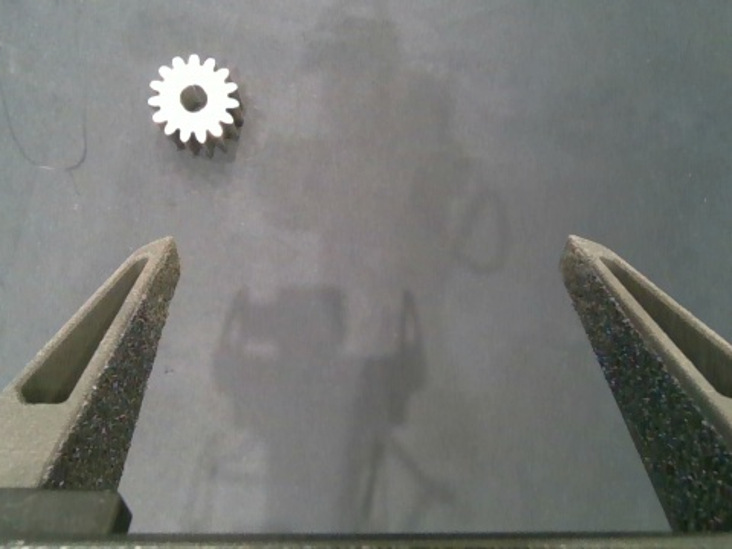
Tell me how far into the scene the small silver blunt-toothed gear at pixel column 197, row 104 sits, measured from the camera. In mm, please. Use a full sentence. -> The distance from the camera to the small silver blunt-toothed gear at pixel column 197, row 104 is 298 mm.
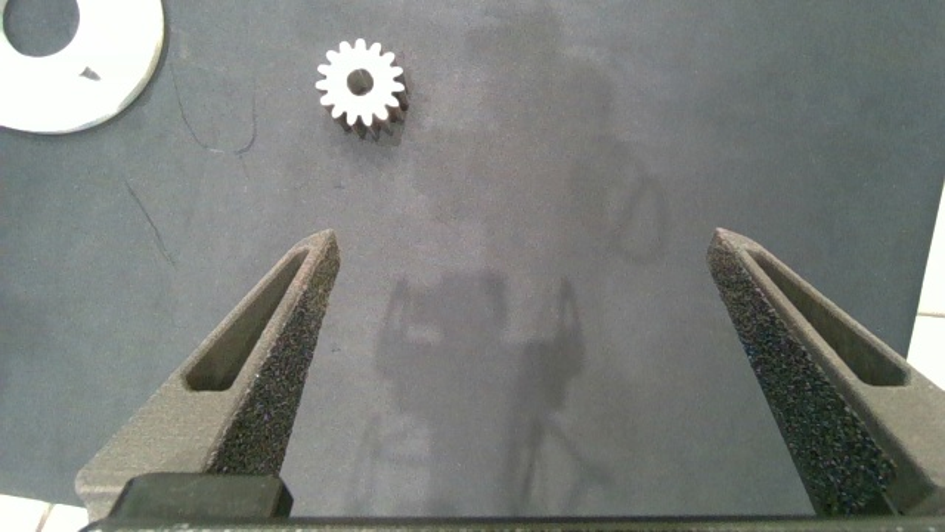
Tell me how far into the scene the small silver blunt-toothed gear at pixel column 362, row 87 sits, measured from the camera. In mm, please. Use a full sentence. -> The distance from the camera to the small silver blunt-toothed gear at pixel column 362, row 87 is 292 mm.
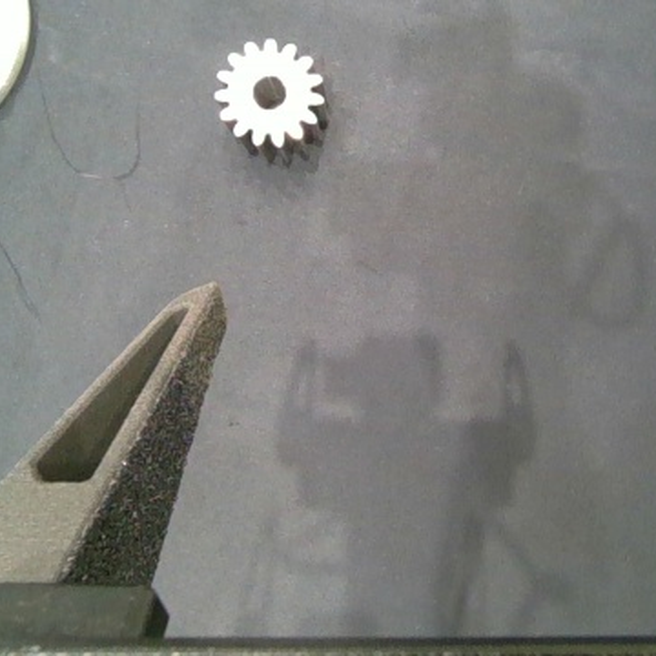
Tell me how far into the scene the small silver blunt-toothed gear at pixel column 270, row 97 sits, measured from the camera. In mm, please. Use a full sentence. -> The distance from the camera to the small silver blunt-toothed gear at pixel column 270, row 97 is 286 mm.
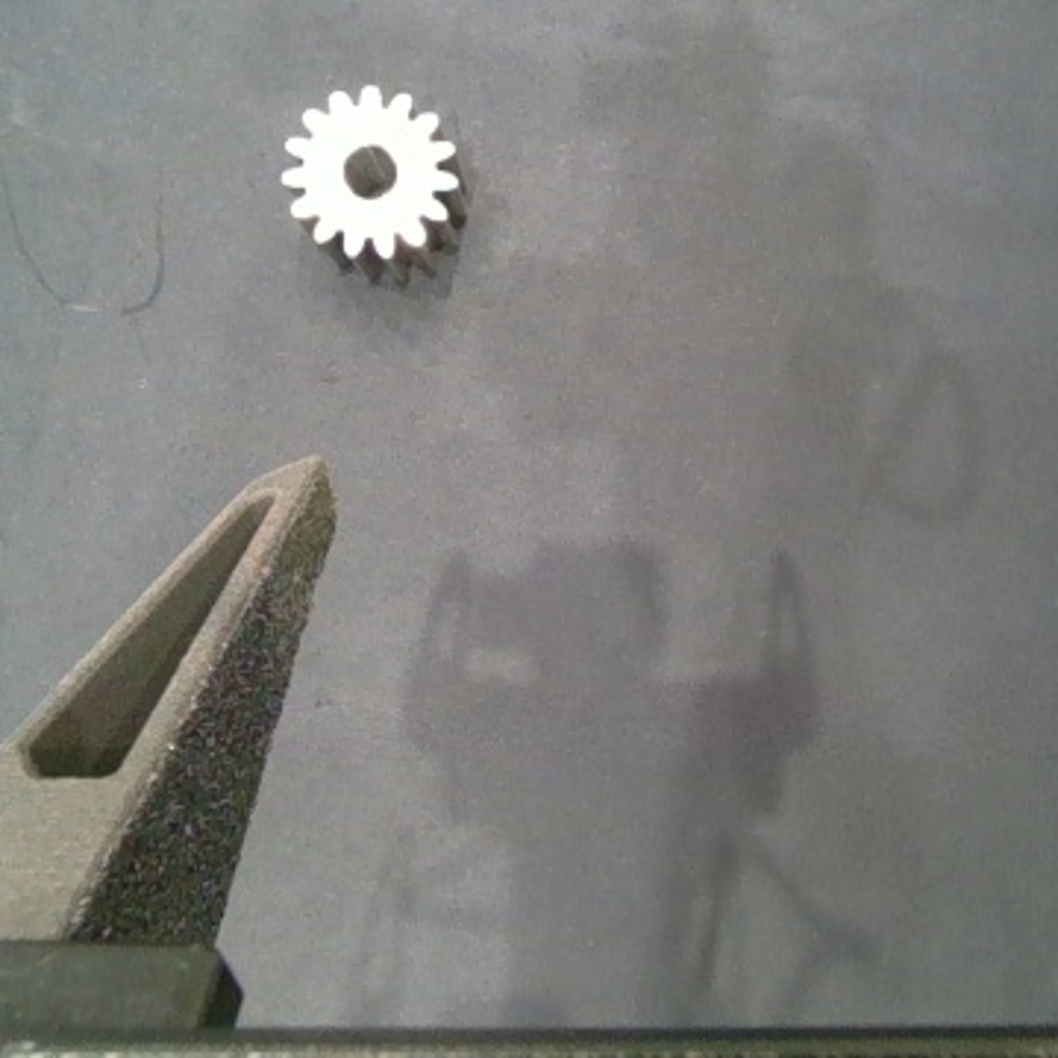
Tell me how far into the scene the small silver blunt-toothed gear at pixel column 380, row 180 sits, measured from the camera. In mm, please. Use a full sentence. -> The distance from the camera to the small silver blunt-toothed gear at pixel column 380, row 180 is 294 mm.
